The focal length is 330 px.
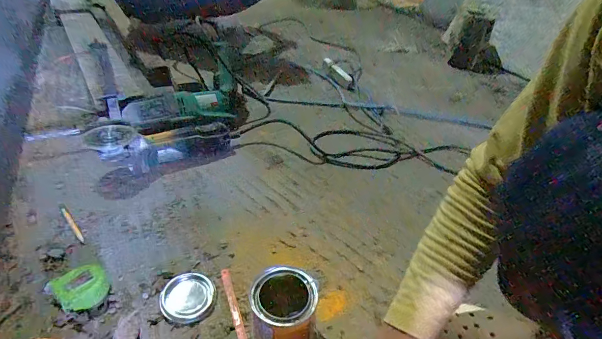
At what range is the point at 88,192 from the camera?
0.660 m

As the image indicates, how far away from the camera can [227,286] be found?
52.1 cm

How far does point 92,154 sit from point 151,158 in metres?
0.111

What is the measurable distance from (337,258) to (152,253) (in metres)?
0.312

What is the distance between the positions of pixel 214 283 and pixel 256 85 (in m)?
0.640

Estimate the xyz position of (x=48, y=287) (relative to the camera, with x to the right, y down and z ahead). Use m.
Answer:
(-0.366, 0.171, 0.485)

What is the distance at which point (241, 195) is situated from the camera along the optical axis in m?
0.708

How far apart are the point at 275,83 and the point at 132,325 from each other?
0.785 meters

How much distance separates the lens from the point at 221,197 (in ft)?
2.282

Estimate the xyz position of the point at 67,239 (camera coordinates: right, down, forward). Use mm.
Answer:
(-400, 119, 572)

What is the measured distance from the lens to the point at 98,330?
453mm

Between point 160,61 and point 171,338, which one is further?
point 160,61

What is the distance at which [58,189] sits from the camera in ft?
2.161

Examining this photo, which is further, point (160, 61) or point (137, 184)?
point (160, 61)

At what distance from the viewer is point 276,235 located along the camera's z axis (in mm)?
614

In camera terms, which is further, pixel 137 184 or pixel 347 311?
pixel 137 184

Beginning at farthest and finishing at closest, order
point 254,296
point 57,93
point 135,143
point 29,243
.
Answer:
point 57,93 > point 135,143 > point 29,243 > point 254,296

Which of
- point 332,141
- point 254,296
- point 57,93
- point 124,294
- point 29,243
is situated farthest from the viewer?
point 57,93

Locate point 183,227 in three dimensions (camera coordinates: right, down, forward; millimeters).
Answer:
(-215, 107, 612)

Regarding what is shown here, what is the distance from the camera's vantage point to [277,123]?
83.5 cm

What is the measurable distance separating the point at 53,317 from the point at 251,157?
469 mm

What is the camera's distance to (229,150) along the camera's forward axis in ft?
2.592

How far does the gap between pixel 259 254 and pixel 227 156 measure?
29.3cm
